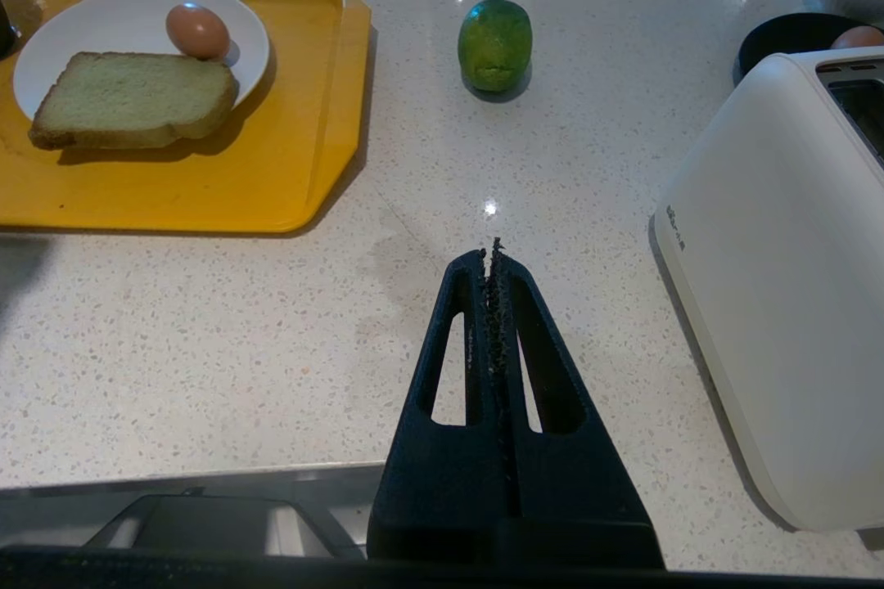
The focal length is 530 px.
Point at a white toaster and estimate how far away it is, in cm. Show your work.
Position in the image: (809, 287)
Edges: (805, 52), (805, 529)
Apparent size = 529 - 52 = 477 px
Real size ~ 24.9 cm
Depth = focal length * real size / apparent size = 530 * 24.9 / 477 = 27.7 cm
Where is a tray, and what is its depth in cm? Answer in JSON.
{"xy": [155, 196], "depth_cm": 40.8}
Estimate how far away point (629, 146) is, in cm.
45.4
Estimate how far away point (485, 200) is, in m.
0.421
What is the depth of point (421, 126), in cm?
45.6
